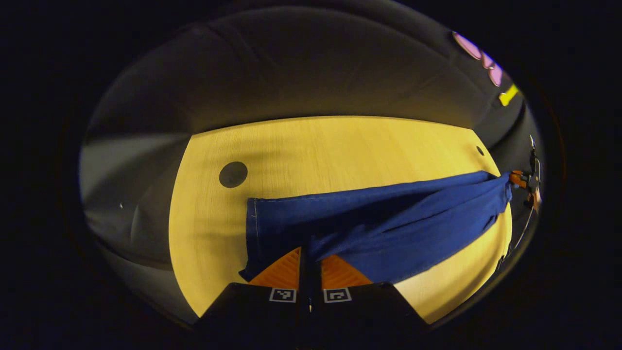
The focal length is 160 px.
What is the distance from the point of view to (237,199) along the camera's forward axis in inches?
8.10

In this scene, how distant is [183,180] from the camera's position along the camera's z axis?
0.688 ft

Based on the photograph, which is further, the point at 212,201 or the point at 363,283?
the point at 212,201

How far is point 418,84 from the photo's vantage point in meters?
0.183

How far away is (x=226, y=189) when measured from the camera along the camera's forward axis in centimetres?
21.0

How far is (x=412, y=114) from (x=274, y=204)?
1.255ft

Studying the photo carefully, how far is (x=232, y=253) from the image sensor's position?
167 millimetres

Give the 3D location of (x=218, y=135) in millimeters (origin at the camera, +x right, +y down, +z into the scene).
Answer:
(-188, -95, 256)

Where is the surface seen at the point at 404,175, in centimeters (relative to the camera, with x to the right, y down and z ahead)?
(15.7, -0.5, 24.3)

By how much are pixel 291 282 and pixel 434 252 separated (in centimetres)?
23.1

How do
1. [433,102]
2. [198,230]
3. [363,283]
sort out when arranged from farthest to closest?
[433,102], [198,230], [363,283]

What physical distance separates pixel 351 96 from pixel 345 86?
3.6 cm

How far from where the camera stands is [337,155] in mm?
252

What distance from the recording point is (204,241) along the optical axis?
167 mm

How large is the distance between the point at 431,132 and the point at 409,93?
0.170 m

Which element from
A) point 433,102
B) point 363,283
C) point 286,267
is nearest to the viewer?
point 363,283

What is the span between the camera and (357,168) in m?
0.243

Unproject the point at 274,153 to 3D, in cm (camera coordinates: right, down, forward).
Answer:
(-6.4, -4.6, 24.6)

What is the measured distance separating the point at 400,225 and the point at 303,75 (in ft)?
0.887

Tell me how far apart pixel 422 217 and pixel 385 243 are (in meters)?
0.082

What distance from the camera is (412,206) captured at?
0.202 meters

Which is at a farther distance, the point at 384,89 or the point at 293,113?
the point at 293,113

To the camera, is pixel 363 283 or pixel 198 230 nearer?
pixel 363 283
